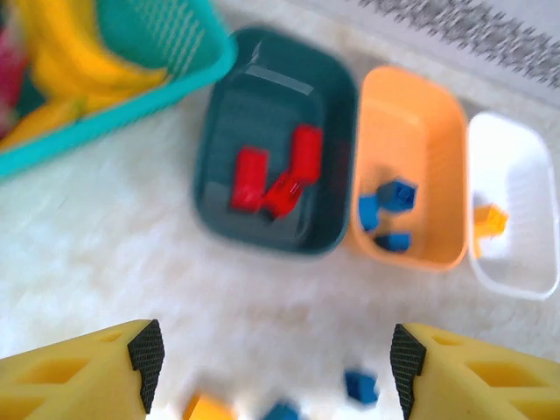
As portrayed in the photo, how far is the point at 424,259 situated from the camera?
1.448 feet

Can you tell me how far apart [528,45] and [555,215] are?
0.860ft

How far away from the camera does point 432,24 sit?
49.8cm

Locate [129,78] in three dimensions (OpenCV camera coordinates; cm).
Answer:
(-13.2, -12.3, 31.3)

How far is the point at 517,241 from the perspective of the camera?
506 millimetres

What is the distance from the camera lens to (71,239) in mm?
327

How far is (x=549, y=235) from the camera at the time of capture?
475mm

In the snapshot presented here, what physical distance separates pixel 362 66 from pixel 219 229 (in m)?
0.345

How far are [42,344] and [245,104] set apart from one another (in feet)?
1.060

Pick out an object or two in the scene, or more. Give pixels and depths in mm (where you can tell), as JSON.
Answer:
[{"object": "white bin", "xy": [516, 175], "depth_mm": 531}, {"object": "green mesh basket", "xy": [157, 52]}, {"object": "dark teal bin", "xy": [219, 114], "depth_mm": 402}, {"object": "orange bin", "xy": [411, 114], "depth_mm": 495}]

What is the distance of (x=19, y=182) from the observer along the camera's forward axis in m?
0.322

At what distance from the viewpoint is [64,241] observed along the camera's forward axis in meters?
0.324

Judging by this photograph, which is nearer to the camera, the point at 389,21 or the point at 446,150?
the point at 446,150

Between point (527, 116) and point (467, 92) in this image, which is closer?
point (467, 92)

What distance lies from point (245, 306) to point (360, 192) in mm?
208

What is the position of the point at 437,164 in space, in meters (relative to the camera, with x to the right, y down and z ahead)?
(0.229, -0.068, 0.479)

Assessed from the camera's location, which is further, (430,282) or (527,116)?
(527,116)

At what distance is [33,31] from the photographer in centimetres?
30.6
